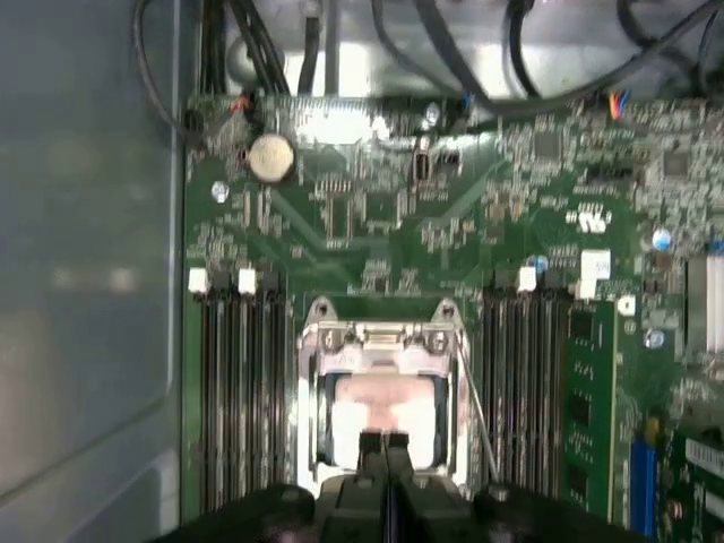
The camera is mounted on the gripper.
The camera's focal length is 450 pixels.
<question>Let me know the depth of the spot at [510, 420]. In cm, please. Tell me briefly.</question>
<answer>Maybe 19.7 cm.</answer>
<question>Let me know the depth of the single cpu cover at [382, 339]. In cm, please. Tell me briefly.</question>
<answer>Maybe 19.4 cm.</answer>
<question>Let me know the depth of the spot at [184, 196]. In cm, please. Tell me briefly.</question>
<answer>Maybe 20.1 cm.</answer>
<question>Let me know the depth of the spot at [78, 160]. In cm, please. Tell me briefly.</question>
<answer>Maybe 12.8 cm.</answer>
<question>Let me know the depth of the spot at [121, 129]. In cm, please. Tell me briefly.</question>
<answer>Maybe 15.2 cm.</answer>
<question>Let me know the depth of the spot at [57, 80]. In cm, please. Tell me briefly.</question>
<answer>Maybe 11.7 cm.</answer>
